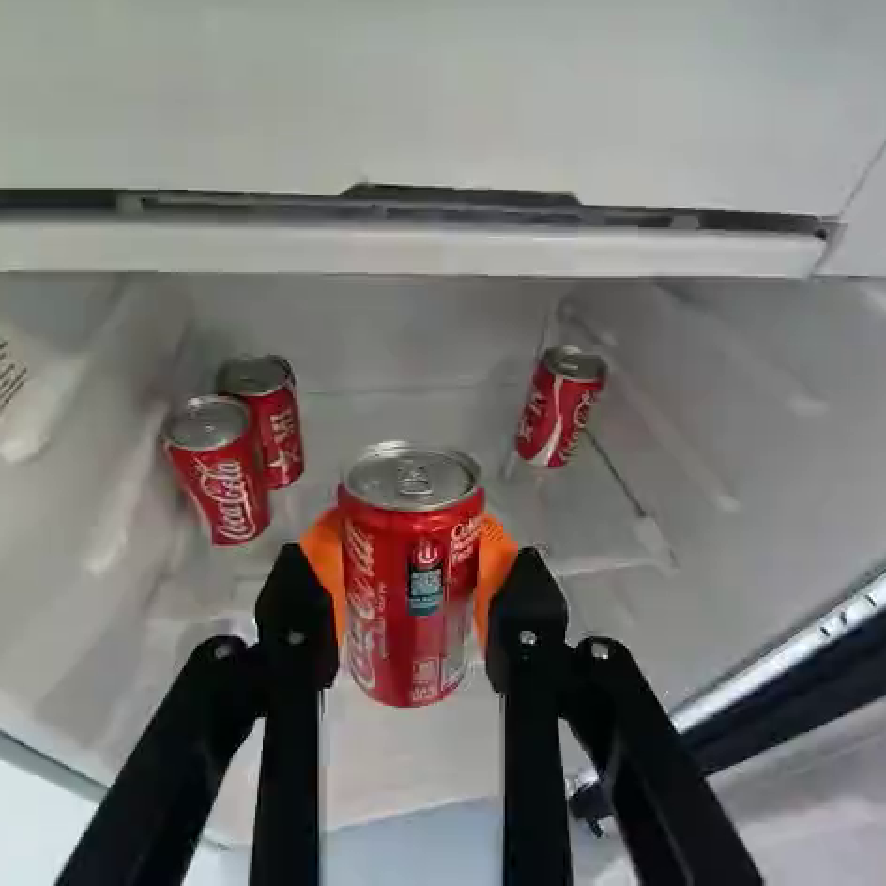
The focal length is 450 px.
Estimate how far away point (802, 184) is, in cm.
17.2
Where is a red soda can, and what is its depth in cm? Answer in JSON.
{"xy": [571, 378], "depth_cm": 38.5}
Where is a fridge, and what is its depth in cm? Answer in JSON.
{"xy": [154, 149], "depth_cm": 12.6}
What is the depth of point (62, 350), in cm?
21.1
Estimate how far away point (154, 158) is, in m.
0.128
